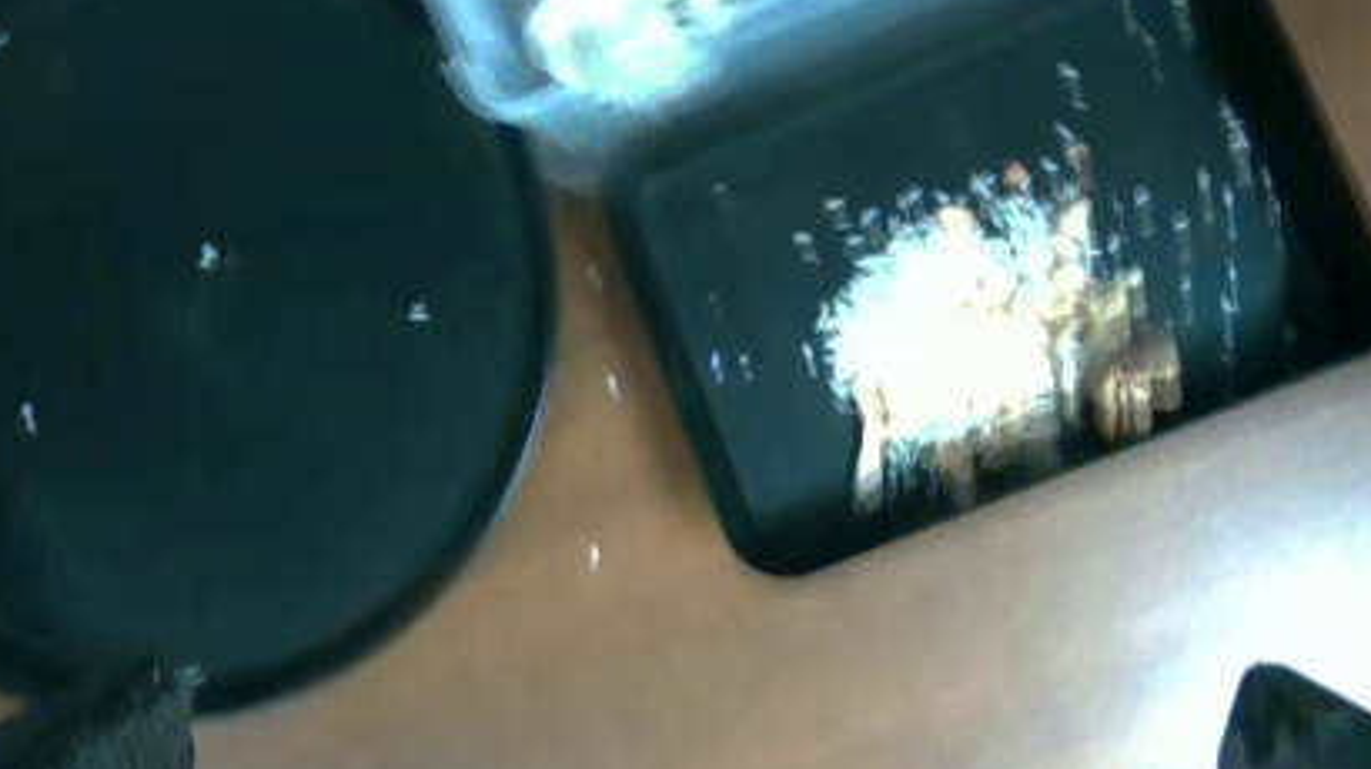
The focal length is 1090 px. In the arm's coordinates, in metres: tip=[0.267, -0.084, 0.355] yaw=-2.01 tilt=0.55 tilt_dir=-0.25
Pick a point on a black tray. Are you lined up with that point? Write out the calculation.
Black tray: pixel (904, 118)
Spot straight below the gripper: (805, 498)
Error right in the picture ≈ 0.043 m
Error up in the picture ≈ 0.160 m
Picture right, in the arm's axes = (cos(yaw), sin(yaw)) = (cos(-2.01), sin(-2.01)) = (-0.425, -0.905)
Picture up, in the arm's axes = (-sin(yaw), cos(yaw)) = (0.905, -0.425)
Move = error right × picture right + error up × picture up = 0.043 × (-0.425, -0.905) + 0.160 × (0.905, -0.425) = (0.127, -0.107) m
Goal = tip + move = (0.267, -0.084) + (0.127, -0.107) = (0.394, -0.191) m
Length of the move = √(0.127² + (-0.107)²) = 0.166 m
Lined up (within 0.02 m)? 0.166 ≥ 0.02, so no
